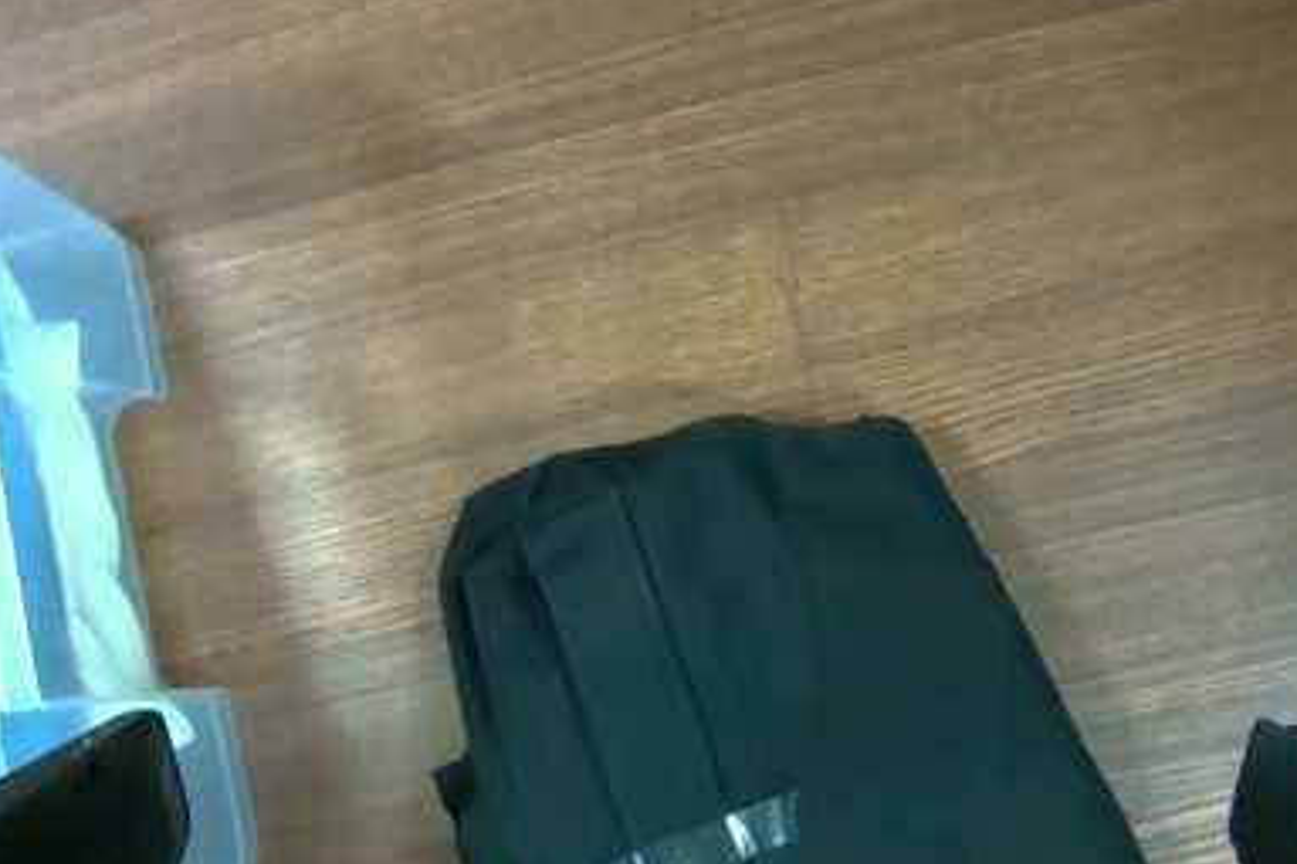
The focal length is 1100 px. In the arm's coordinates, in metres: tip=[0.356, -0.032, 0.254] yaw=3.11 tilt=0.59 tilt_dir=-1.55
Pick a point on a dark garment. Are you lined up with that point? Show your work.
Dark garment: at (733, 625)
Spot straight below the gripper: (765, 615)
Error right in the image ≈ -0.009 m
Error up in the image ≈ -0.002 m
Image right, in the arm's axes = (cos(yaw), sin(yaw)) = (cos(3.11), sin(3.11)) = (-1.000, 0.032)
Image up, in the arm's axes = (-sin(yaw), cos(yaw)) = (-0.032, -1.000)
Move = error right × image right + error up × image up = -0.009 × (-1.000, 0.032) + (-0.002) × (-0.032, -1.000) = (0.009, 0.002) m
New position = tip + move = (0.356, -0.032) + (0.009, 0.002) = (0.365, -0.030) m
Length of the move = √(0.009² + 0.002²) = 0.009 m
Lined up (within 0.02 m)? 0.009 < 0.02, so yes
